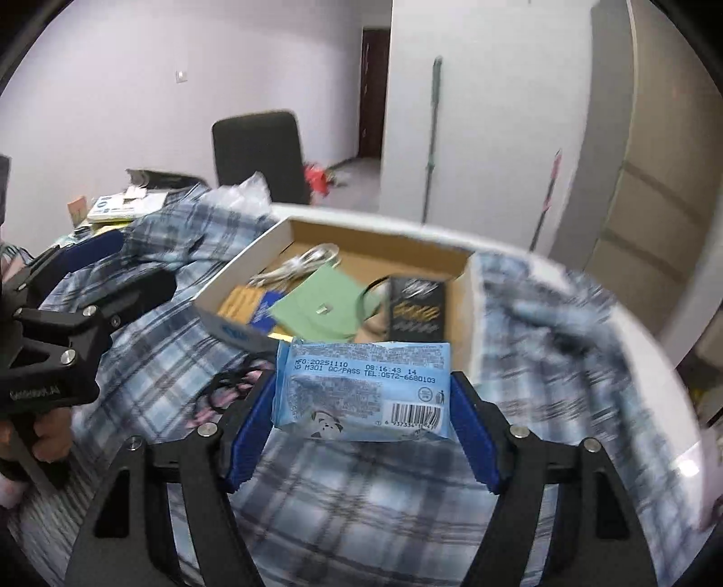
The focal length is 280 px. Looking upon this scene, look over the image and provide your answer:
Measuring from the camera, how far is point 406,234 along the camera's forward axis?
0.423m

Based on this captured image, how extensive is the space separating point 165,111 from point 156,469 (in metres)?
1.948

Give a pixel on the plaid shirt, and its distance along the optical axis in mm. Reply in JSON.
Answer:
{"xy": [362, 497], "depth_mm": 147}

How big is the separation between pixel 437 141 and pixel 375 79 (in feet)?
9.873

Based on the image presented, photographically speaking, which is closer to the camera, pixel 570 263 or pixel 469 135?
pixel 570 263

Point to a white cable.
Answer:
(303, 264)

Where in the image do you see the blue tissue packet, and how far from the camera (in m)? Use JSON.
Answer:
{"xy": [364, 391], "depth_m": 0.099}

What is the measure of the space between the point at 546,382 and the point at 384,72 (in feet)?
13.773

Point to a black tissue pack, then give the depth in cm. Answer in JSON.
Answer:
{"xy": [416, 312], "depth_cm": 19.7}

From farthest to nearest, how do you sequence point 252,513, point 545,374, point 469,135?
1. point 469,135
2. point 545,374
3. point 252,513

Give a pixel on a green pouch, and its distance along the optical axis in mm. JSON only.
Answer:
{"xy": [316, 307], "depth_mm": 247}

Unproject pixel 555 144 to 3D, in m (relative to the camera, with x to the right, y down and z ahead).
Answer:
(0.884, -0.714, 0.873)

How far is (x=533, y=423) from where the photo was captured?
181mm

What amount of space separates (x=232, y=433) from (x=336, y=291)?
0.199 meters

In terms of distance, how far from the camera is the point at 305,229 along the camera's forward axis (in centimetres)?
35.1

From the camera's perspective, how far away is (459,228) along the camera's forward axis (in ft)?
4.383

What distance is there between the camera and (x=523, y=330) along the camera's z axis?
0.262 metres

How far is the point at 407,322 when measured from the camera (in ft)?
0.643

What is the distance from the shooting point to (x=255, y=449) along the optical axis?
0.081 m

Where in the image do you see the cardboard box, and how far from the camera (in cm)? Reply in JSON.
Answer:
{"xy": [475, 316], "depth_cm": 22.5}

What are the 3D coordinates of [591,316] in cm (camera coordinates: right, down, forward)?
(24.4, 1.6, 21.7)

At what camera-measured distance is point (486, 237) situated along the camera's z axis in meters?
1.304

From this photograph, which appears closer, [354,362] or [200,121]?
[354,362]
